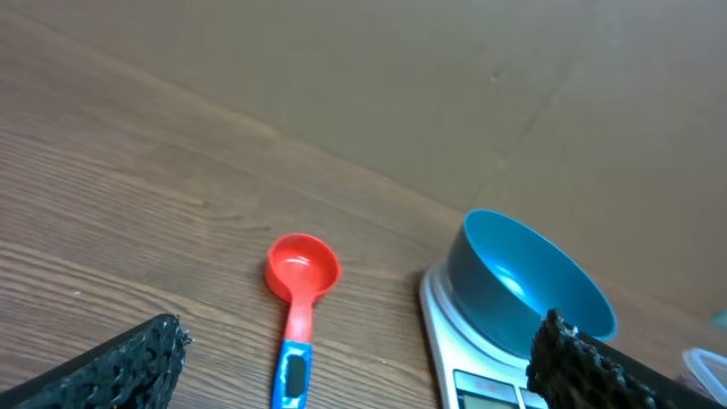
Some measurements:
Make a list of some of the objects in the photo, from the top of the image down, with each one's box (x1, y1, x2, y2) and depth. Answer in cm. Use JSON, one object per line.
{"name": "blue bowl", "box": [448, 209, 617, 358], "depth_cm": 43.9}
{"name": "red and blue measuring spoon", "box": [265, 233, 342, 409], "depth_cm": 33.3}
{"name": "white digital kitchen scale", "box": [420, 262, 548, 409], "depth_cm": 31.9}

